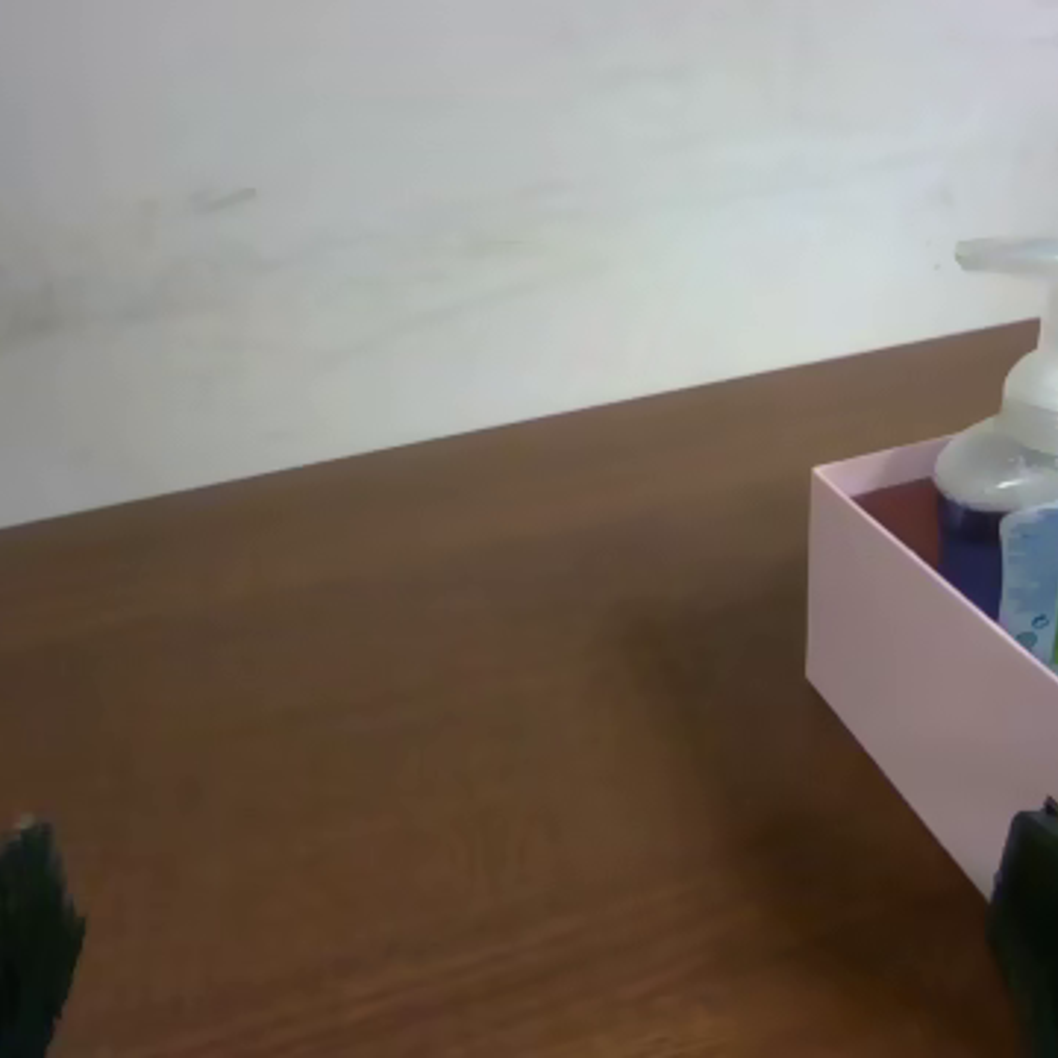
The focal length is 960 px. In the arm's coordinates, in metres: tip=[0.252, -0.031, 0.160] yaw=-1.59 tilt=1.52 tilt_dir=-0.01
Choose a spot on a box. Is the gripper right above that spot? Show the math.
Box: pixel (985, 739)
Going straight down, the gripper lands: below the image
Offset right in the image ≈ 0.109 m
Offset up in the image ≈ 0.137 m
Image right, in the arm's axes = (cos(yaw), sin(yaw)) = (cos(-1.59), sin(-1.59)) = (-0.019, -1.000)
Image up, in the arm's axes = (-sin(yaw), cos(yaw)) = (1.000, -0.019)
Move = offset right × image right + offset up × image up = 0.109 × (-0.019, -1.000) + 0.137 × (1.000, -0.019) = (0.135, -0.112) m
Goal = tip + move = (0.252, -0.031) + (0.135, -0.112) = (0.387, -0.143) m
Length of the move = √(0.135² + (-0.112)²) = 0.175 m
Lined up (within 0.02 m)? 0.175 ≥ 0.02, so no
